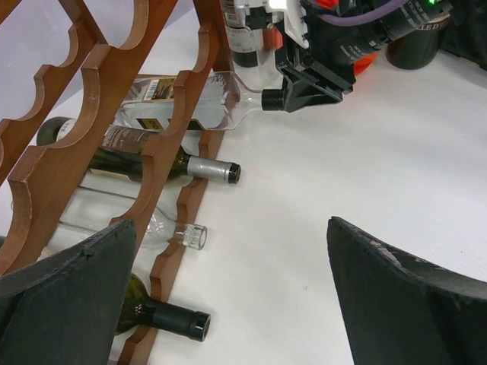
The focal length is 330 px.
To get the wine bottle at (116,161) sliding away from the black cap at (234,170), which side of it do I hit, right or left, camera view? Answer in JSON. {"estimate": "right"}
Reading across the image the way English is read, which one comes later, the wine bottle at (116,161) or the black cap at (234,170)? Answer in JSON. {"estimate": "the black cap"}
